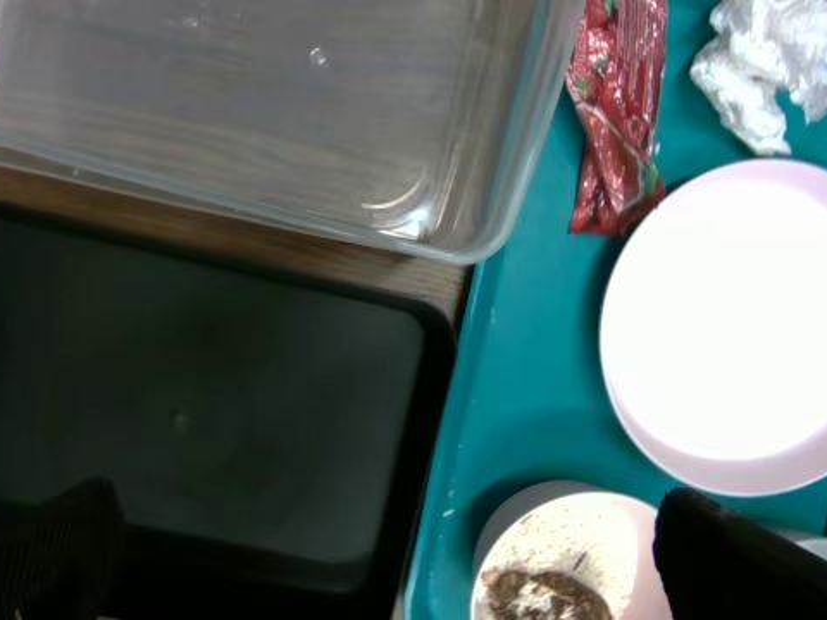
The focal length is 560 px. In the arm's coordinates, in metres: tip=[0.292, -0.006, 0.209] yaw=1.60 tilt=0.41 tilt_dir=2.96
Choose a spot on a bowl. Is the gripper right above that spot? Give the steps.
Bowl: pixel (758, 319)
Where the gripper would land: (353, 349)
Offset right in the picture ≈ 0.236 m
Offset up in the picture ≈ 0.017 m
Picture right, in the arm's axes = (cos(yaw), sin(yaw)) = (cos(1.60), sin(1.60)) = (-0.029, 1.000)
Picture up, in the arm's axes = (-sin(yaw), cos(yaw)) = (-1.000, -0.029)
Move = offset right · picture right + offset up · picture up = 0.236 · (-0.029, 1.000) + 0.017 · (-1.000, -0.029) = (-0.024, 0.236) m
Goal = tip + move = (0.292, -0.006) + (-0.024, 0.236) = (0.268, 0.230) m
Length of the move = √((-0.024)² + 0.236²) = 0.237 m
Lined up (within 0.02 m)? 0.237 ≥ 0.02, so no
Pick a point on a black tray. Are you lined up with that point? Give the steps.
Black tray: pixel (85, 352)
Where the gripper would land: (353, 349)
Offset right in the picture ≈ -0.145 m
Offset up in the picture ≈ -0.002 m
Picture right, in the arm's axes = (cos(yaw), sin(yaw)) = (cos(1.60), sin(1.60)) = (-0.029, 1.000)
Picture up, in the arm's axes = (-sin(yaw), cos(yaw)) = (-1.000, -0.029)
Move = offset right · picture right + offset up · picture up = -0.145 · (-0.029, 1.000) + (-0.002) · (-1.000, -0.029) = (0.006, -0.145) m
Goal = tip + move = (0.292, -0.006) + (0.006, -0.145) = (0.298, -0.151) m
Length of the move = √(0.006² + (-0.145)²) = 0.145 m
Lined up (within 0.02 m)? 0.145 ≥ 0.02, so no
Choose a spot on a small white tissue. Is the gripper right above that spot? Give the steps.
Small white tissue: pixel (777, 43)
Where the gripper would land: (353, 349)
Offset right in the picture ≈ 0.213 m
Offset up in the picture ≈ 0.160 m
Picture right, in the arm's axes = (cos(yaw), sin(yaw)) = (cos(1.60), sin(1.60)) = (-0.029, 1.000)
Picture up, in the arm's axes = (-sin(yaw), cos(yaw)) = (-1.000, -0.029)
Move = offset right · picture right + offset up · picture up = 0.213 · (-0.029, 1.000) + 0.160 · (-1.000, -0.029) = (-0.166, 0.208) m
Goal = tip + move = (0.292, -0.006) + (-0.166, 0.208) = (0.126, 0.202) m
Length of the move = √((-0.166)² + 0.208²) = 0.266 m
Lined up (within 0.02 m)? 0.266 ≥ 0.02, so no
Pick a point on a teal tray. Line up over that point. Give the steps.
Teal tray: pixel (529, 431)
Where the gripper would land: (353, 349)
Offset right in the picture ≈ 0.102 m
Offset up in the picture ≈ -0.048 m
Picture right, in the arm's axes = (cos(yaw), sin(yaw)) = (cos(1.60), sin(1.60)) = (-0.029, 1.000)
Picture up, in the arm's axes = (-sin(yaw), cos(yaw)) = (-1.000, -0.029)
Move = offset right · picture right + offset up · picture up = 0.102 · (-0.029, 1.000) + (-0.048) · (-1.000, -0.029) = (0.045, 0.103) m
Goal = tip + move = (0.292, -0.006) + (0.045, 0.103) = (0.337, 0.097) m
Length of the move = √(0.045² + 0.103²) = 0.112 m
Lined up before moving (within 0.02 m)? 0.112 ≥ 0.02, so no
